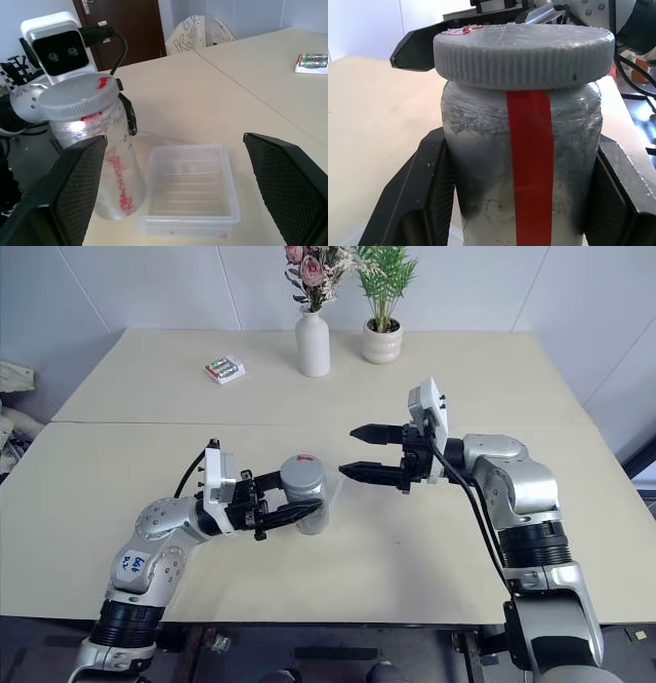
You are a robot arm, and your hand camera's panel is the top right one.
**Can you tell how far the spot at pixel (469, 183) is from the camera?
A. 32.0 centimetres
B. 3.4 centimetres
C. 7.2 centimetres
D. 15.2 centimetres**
C.

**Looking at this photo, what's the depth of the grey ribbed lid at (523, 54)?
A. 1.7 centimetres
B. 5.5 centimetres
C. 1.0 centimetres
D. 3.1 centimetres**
B.

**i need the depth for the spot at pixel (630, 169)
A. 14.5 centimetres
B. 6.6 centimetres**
B.

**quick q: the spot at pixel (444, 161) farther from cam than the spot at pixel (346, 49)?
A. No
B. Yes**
A.

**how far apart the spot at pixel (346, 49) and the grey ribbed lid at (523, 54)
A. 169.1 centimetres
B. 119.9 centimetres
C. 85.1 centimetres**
C.

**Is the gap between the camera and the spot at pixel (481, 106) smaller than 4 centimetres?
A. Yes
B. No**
B.

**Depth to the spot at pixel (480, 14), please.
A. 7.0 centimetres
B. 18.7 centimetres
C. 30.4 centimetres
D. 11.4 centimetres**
B.

